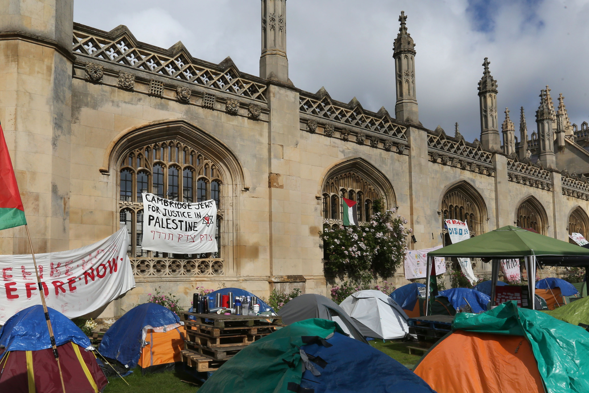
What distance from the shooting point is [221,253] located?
1241cm

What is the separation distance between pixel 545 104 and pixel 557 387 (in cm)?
2352

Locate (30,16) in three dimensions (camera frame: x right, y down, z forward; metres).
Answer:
(-5.19, -3.53, 9.76)

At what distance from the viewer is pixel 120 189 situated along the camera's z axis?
36.9ft

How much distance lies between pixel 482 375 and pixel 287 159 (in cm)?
980

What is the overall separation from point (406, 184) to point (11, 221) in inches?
548

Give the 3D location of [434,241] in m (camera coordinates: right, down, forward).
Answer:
(5.13, 1.67, 16.95)

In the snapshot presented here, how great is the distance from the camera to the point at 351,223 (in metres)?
15.1

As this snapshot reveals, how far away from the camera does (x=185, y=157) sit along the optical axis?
12239 millimetres

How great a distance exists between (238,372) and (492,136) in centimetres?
1967

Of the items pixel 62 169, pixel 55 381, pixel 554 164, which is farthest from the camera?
pixel 554 164

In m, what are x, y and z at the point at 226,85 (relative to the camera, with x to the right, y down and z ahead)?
(-1.82, -2.97, 12.96)

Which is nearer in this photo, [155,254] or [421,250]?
[155,254]

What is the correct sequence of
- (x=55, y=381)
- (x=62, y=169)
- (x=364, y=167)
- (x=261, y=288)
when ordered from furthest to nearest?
(x=364, y=167)
(x=261, y=288)
(x=62, y=169)
(x=55, y=381)

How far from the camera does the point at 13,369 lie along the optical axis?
21.0 feet

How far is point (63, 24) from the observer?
1023cm

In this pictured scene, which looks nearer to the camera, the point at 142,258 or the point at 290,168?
the point at 142,258

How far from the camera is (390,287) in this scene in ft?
50.6

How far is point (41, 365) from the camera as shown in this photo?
21.6 feet

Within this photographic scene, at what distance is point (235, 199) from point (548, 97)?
19120mm

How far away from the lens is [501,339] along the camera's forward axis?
450 cm

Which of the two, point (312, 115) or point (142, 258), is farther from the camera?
point (312, 115)

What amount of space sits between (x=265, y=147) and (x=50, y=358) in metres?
7.99
